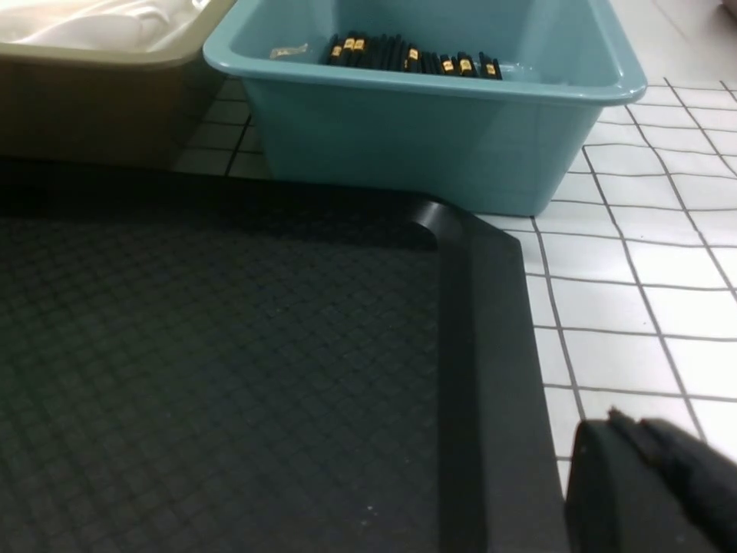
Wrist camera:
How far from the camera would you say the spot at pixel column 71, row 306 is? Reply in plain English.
Seen from the camera, the spot at pixel column 71, row 306 lies at a depth of 33.4 centimeters.
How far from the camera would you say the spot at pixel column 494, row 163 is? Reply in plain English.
Seen from the camera, the spot at pixel column 494, row 163 lies at a depth of 39.2 centimeters.
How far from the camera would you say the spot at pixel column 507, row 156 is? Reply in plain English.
Seen from the camera, the spot at pixel column 507, row 156 lies at a depth of 38.7 centimeters.
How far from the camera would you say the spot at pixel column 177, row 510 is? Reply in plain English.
Seen from the camera, the spot at pixel column 177, row 510 lies at a depth of 24.9 centimeters.
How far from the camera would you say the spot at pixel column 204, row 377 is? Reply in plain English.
Seen from the camera, the spot at pixel column 204, row 377 lies at a depth of 30.2 centimeters.
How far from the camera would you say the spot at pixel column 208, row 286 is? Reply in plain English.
Seen from the camera, the spot at pixel column 208, row 286 lies at a depth of 35.2 centimeters.
